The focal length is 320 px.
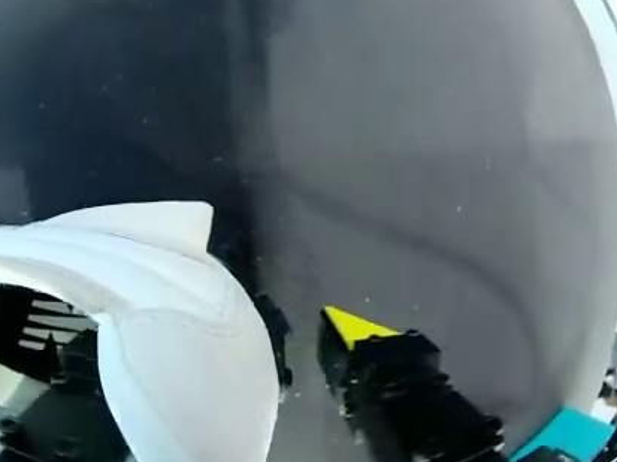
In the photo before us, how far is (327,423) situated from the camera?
0.17 m

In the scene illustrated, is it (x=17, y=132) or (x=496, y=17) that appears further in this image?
(x=496, y=17)

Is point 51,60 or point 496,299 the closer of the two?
point 51,60

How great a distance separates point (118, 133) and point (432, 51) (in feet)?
0.67

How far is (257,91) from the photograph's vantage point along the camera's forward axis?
0.485 feet

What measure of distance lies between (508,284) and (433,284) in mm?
84

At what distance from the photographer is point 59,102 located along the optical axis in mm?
116

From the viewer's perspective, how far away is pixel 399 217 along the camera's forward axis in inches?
6.90

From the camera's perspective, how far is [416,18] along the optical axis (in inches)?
6.95

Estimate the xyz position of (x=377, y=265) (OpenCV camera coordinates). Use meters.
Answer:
(0.038, 0.019, 0.172)

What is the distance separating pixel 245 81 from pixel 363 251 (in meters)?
0.11

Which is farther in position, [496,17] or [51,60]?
[496,17]

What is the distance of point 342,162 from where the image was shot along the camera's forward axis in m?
0.16

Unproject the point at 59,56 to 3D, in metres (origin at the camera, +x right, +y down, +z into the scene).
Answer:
(-0.134, -0.094, 0.113)

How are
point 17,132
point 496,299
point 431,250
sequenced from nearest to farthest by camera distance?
1. point 17,132
2. point 431,250
3. point 496,299

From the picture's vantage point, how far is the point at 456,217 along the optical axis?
189 millimetres

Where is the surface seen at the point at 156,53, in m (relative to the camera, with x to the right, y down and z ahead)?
(-0.077, -0.092, 0.131)

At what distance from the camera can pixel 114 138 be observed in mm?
128

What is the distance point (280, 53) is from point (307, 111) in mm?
36

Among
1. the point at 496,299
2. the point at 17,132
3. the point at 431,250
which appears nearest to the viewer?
the point at 17,132

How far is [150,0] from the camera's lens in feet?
0.41

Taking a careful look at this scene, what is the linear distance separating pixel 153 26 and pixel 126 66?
1.12 inches

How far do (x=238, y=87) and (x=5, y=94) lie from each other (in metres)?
0.14
